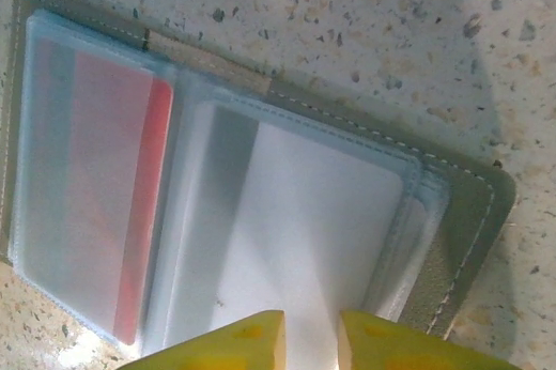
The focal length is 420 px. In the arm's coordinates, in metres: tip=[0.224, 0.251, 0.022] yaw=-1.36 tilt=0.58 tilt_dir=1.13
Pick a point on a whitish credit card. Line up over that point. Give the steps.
Whitish credit card: pixel (304, 226)
Where the gripper would land: (321, 322)
Gap right in the picture ≈ -0.003 m
Gap up in the picture ≈ 0.022 m
Picture right, in the arm's axes = (cos(yaw), sin(yaw)) = (cos(-1.36), sin(-1.36)) = (0.209, -0.978)
Picture up, in the arm's axes = (-sin(yaw), cos(yaw)) = (0.978, 0.209)
Move = gap right · picture right + gap up · picture up = -0.003 · (0.209, -0.978) + 0.022 · (0.978, 0.209) = (0.021, 0.008) m
Target = tip + move = (0.224, 0.251) + (0.021, 0.008) = (0.245, 0.259) m
Distance to move = √(0.021² + 0.008²) = 0.022 m
Lined up to begin with (within 0.02 m)? 0.022 ≥ 0.02, so no
